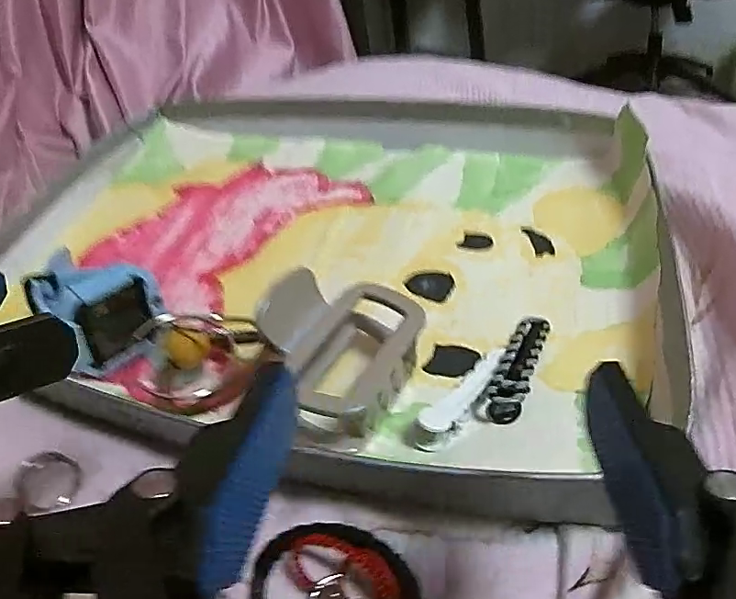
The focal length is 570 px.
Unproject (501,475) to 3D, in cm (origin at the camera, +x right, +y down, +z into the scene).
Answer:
(3.6, 5.0, 14.9)

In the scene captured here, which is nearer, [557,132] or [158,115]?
[557,132]

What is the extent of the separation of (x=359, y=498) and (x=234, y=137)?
295 mm

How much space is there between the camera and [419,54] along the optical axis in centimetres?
201.6

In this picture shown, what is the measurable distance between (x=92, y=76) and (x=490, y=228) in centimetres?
71.7

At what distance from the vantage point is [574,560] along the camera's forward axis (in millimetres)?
152

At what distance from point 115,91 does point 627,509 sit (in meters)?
0.842

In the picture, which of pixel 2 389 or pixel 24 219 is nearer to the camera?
pixel 2 389

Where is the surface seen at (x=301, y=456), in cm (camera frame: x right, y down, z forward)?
(-2.1, 4.8, 16.7)

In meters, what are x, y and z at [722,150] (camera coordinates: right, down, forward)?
(0.270, -0.109, 0.359)

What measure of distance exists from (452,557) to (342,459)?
0.149 feet

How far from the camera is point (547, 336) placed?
0.729ft

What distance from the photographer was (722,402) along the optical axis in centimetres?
18.2

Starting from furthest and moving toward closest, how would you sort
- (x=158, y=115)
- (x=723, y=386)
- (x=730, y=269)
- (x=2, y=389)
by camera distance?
(x=158, y=115) > (x=730, y=269) > (x=723, y=386) > (x=2, y=389)

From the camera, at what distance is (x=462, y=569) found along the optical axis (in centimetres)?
15.5

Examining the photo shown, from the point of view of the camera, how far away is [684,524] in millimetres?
67

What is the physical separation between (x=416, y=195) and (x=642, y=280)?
0.137 m

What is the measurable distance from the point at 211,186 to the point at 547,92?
11.90 inches

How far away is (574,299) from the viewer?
239mm

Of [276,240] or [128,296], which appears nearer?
[128,296]

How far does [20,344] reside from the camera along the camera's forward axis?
127 millimetres

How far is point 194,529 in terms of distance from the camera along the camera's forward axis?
0.074 m

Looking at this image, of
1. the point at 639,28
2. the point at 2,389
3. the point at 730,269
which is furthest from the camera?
the point at 639,28
